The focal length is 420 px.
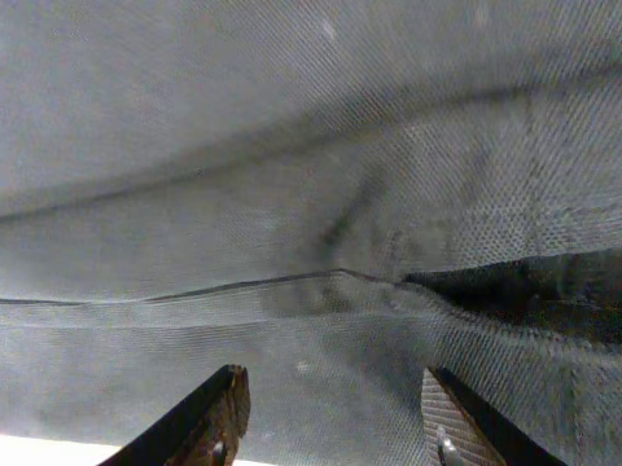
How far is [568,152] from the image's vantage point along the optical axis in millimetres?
80

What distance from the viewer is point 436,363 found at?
10.5 cm

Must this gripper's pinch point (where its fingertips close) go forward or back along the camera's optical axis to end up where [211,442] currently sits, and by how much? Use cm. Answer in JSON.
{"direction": "back", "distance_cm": 2.1}

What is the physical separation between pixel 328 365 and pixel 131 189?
78 mm

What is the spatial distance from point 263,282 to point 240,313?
0.013m

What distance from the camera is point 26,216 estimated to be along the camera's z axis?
5.94 inches

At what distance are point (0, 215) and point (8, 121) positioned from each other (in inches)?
1.44

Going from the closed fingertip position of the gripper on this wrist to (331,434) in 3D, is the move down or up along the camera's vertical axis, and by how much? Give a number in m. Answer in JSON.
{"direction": "down", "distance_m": 0.026}

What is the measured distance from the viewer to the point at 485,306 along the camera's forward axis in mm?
97

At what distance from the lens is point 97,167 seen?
0.431 ft

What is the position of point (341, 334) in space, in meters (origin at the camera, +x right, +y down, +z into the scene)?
(0.009, 0.028, 0.115)

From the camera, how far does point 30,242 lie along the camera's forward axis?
0.153 meters

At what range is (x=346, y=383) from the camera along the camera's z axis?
119mm

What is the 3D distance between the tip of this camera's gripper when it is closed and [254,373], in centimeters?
4.2

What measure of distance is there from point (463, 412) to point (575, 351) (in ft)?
0.125

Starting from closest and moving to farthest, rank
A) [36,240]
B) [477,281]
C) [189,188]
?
[477,281], [189,188], [36,240]

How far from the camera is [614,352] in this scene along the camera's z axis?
0.283 ft

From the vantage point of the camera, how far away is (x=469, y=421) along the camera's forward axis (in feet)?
0.216

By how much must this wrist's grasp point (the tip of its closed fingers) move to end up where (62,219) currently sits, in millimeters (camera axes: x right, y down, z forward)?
(-88, -39, 49)

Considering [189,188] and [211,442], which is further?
[189,188]

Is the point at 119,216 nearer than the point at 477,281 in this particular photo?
No

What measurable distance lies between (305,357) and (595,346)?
0.073 m

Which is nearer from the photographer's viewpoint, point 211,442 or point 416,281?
point 211,442

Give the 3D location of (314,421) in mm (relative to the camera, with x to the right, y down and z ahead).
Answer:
(1, 57, 127)

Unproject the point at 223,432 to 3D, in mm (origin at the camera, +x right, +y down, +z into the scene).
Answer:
(-16, 38, 81)

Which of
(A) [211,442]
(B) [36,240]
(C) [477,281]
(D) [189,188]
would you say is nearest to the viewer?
(A) [211,442]
